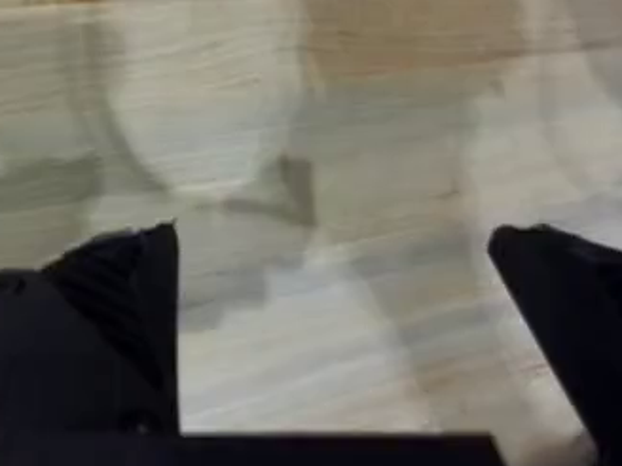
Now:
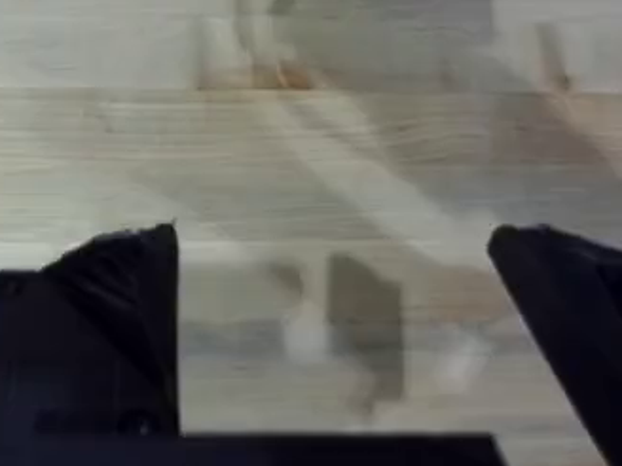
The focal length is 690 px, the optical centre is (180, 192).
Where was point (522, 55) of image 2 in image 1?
out of view
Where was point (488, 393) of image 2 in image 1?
[304, 327]
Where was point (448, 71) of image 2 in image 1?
out of view
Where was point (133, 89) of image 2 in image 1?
out of view
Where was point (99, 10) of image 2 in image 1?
out of view
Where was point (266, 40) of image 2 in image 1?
out of view
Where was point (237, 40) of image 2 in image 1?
out of view
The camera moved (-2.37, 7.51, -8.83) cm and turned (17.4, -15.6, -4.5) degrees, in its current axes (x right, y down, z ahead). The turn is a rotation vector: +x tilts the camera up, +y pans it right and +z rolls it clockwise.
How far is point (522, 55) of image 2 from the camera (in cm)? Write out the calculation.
Match in image 1: out of view, so can't triangulate
Depth by eye ≈ 43.4 cm
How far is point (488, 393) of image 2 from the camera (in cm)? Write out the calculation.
Match in image 1: (304, 327)
Lens distortion: small
Without the rotation = (304, 327) rotated by (-17.4, 15.6, 4.5) degrees = (522, 615)
Parallax in y = 615 - 393 = 222 px
Pixels from centre = 615 - 192 = 423 px
Depth = (focal length · move down - pixels from centre · move ahead) / parallax = (690 · 7.51 - 423 · (-8.83)) / 222 = (5181.9 - (-3735.09)) / 222 = 8916.99 / 222 = 40.2 cm
